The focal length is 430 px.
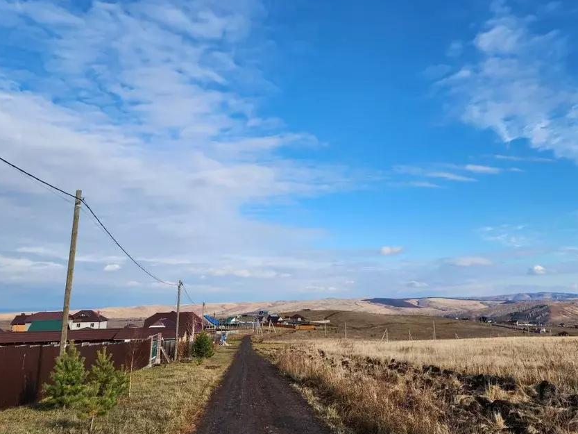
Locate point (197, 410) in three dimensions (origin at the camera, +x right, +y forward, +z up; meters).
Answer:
(-3.03, 14.85, -6.43)

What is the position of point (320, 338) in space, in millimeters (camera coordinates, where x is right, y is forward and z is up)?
(5277, 72537, -20183)

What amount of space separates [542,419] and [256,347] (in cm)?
5200

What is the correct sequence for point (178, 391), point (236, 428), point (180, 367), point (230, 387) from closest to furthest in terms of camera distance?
point (236, 428), point (178, 391), point (230, 387), point (180, 367)

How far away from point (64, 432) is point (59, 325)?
185 feet

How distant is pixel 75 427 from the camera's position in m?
12.0

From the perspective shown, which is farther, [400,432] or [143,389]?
[143,389]

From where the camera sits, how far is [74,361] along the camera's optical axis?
15.2m

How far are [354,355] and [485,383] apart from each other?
17.3 m

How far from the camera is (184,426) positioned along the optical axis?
39.8ft

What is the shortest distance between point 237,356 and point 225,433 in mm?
33392

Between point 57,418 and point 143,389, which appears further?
point 143,389

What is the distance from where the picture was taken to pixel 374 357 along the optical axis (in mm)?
28855

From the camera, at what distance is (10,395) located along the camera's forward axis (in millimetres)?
17479

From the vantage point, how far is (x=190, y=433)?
37.6 ft

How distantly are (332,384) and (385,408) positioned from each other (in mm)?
6208

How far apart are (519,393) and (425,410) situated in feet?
14.1

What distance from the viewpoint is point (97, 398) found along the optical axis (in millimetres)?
12347

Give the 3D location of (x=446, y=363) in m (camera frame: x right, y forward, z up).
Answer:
(8.43, 23.10, -7.84)

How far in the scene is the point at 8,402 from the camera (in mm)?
17281

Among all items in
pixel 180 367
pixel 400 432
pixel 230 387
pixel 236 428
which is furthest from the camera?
pixel 180 367

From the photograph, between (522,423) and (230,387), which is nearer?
(522,423)

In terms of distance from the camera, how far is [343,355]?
33114 mm
